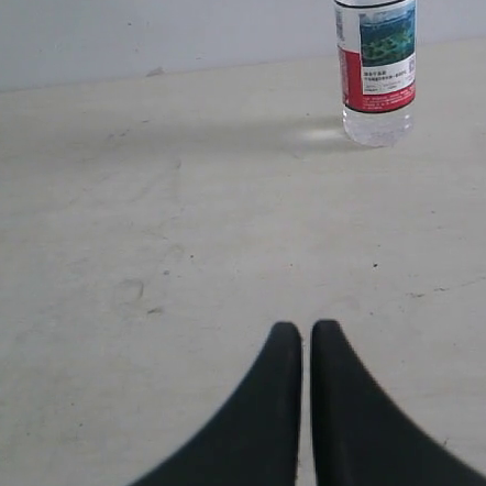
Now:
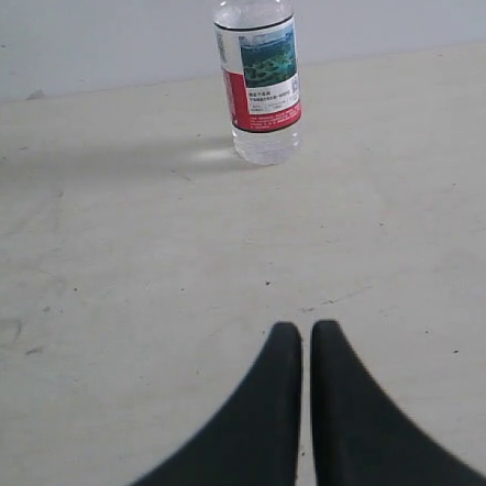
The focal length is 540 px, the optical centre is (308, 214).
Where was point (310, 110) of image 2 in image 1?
[424, 92]
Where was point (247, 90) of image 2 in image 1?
[363, 69]
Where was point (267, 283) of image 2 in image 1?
[375, 265]
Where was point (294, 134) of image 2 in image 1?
[406, 116]
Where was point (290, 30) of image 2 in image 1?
[412, 7]
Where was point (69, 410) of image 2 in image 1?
[186, 369]
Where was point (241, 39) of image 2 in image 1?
[361, 16]
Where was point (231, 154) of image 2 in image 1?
[340, 134]
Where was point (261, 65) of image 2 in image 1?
[379, 43]
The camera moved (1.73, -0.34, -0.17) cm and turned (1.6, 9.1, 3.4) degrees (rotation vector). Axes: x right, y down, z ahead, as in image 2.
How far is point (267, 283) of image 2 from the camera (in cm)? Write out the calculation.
Match in image 1: (375, 265)
Lens distortion: small
Corrected for the turn = (375, 265) rotated by (-1.6, -9.1, -3.4) degrees = (292, 278)
Parallax in x = 292 - 267 = 25 px
Pixels from centre = 292 - 308 = -16 px
Depth = (focal length * move right - pixels from centre * move ahead) / parallax = (540 * 1.73 - (-16) * (-0.17)) / 25 = (934.2 - 2.72) / 25 = 931.48 / 25 = 37.3 cm
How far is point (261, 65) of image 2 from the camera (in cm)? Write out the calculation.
Match in image 1: (379, 43)
Lens distortion: small
Corrected for the turn = (379, 43) rotated by (-1.6, -9.1, -3.4) degrees = (283, 59)
Parallax in x = 283 - 261 = 22 px
Pixels from centre = 283 - 308 = -25 px
Depth = (focal length * move right - pixels from centre * move ahead) / parallax = (540 * 1.73 - (-25) * (-0.17)) / 22 = (934.2 - 4.25) / 22 = 929.95 / 22 = 42.3 cm
